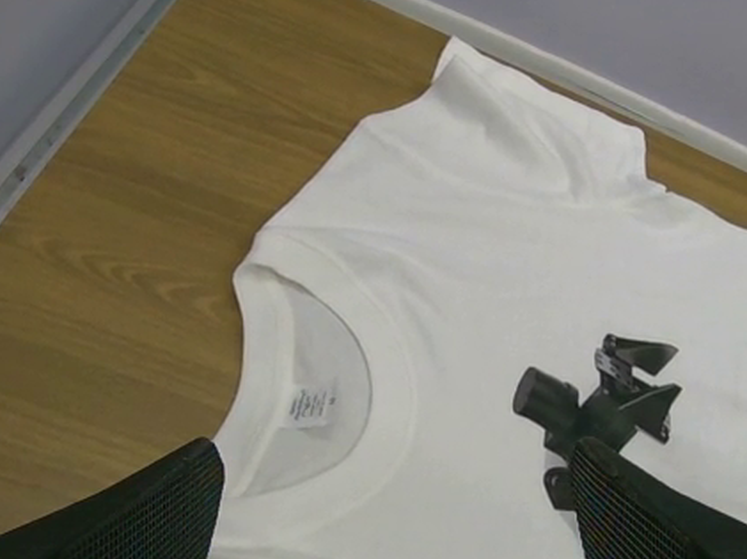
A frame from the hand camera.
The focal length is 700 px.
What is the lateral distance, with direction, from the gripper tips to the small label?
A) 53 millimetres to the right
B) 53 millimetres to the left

B

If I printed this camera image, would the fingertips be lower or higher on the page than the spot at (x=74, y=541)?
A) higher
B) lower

A

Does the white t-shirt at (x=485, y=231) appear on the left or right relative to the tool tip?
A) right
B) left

A

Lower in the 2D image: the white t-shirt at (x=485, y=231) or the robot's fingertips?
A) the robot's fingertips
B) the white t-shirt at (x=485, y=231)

A

